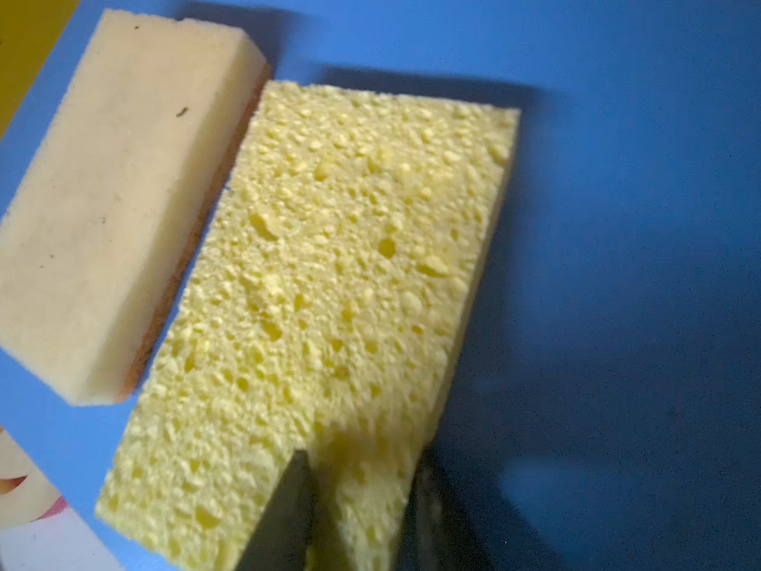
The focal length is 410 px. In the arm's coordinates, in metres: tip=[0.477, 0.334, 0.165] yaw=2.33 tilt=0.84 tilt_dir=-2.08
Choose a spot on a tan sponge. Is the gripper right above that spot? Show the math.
Tan sponge: pixel (111, 205)
Spot straight below the gripper: (359, 469)
Offset right in the picture ≈ -0.080 m
Offset up in the picture ≈ 0.069 m
Picture right, in the arm's axes = (cos(yaw), sin(yaw)) = (cos(2.33), sin(2.33)) = (-0.688, 0.725)
Picture up, in the arm's axes = (-sin(yaw), cos(yaw)) = (-0.725, -0.688)
Move = offset right × picture right + offset up × picture up = -0.080 × (-0.688, 0.725) + 0.069 × (-0.725, -0.688) = (0.005, -0.105) m
Goal = tip + move = (0.477, 0.334) + (0.005, -0.105) = (0.482, 0.229) m
Length of the move = √(0.005² + (-0.105)²) = 0.105 m
Lined up (within 0.02 m)? 0.105 ≥ 0.02, so no
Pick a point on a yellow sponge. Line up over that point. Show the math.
Yellow sponge: pixel (319, 287)
Spot straight below the gripper: (359, 469)
Offset right in the picture ≈ -0.005 m
Offset up in the picture ≈ 0.038 m
Picture right, in the arm's axes = (cos(yaw), sin(yaw)) = (cos(2.33), sin(2.33)) = (-0.688, 0.725)
Picture up, in the arm's axes = (-sin(yaw), cos(yaw)) = (-0.725, -0.688)
Move = offset right × picture right + offset up × picture up = -0.005 × (-0.688, 0.725) + 0.038 × (-0.725, -0.688) = (-0.024, -0.030) m
Goal = tip + move = (0.477, 0.334) + (-0.024, -0.030) = (0.453, 0.304) m
Length of the move = √((-0.024)² + (-0.030)²) = 0.038 m
Lined up already (within 0.02 m)? 0.038 ≥ 0.02, so no
